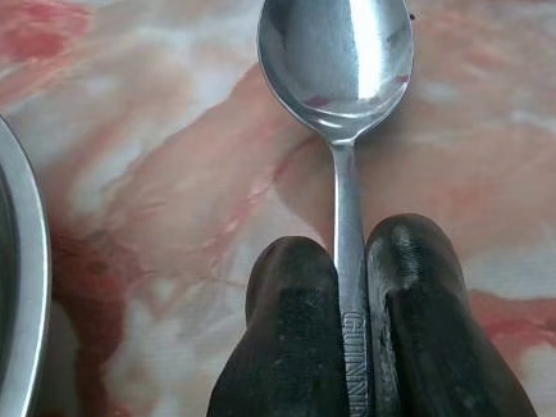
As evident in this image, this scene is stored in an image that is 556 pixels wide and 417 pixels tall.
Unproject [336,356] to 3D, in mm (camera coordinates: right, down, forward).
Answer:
(7, 19, 64)

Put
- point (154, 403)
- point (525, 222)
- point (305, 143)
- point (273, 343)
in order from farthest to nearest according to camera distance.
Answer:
point (305, 143) > point (525, 222) > point (154, 403) > point (273, 343)

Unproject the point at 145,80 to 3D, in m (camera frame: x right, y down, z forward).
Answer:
(-0.042, -0.041, 0.171)

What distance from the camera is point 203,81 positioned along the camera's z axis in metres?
0.168

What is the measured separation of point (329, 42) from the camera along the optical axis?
14.1cm

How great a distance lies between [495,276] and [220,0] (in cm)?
14.3

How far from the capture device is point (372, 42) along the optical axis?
0.460 ft

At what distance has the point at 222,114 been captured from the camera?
157 mm

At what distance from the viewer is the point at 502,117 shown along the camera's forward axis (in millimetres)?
149

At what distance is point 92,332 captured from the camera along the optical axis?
0.380 ft

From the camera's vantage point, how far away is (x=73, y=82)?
17.3 cm

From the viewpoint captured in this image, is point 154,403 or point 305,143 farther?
point 305,143

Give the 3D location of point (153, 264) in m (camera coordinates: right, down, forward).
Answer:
(-0.030, 0.014, 0.126)

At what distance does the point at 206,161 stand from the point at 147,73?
4.6cm

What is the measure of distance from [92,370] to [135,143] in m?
0.068

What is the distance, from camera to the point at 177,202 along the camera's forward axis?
13.8 cm

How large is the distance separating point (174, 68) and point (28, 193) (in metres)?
0.086

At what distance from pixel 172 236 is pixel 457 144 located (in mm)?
82

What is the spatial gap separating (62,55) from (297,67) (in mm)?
90

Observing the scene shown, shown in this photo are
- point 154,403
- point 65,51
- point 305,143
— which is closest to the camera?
point 154,403

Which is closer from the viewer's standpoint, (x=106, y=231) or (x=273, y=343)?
(x=273, y=343)

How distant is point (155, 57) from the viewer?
0.585ft
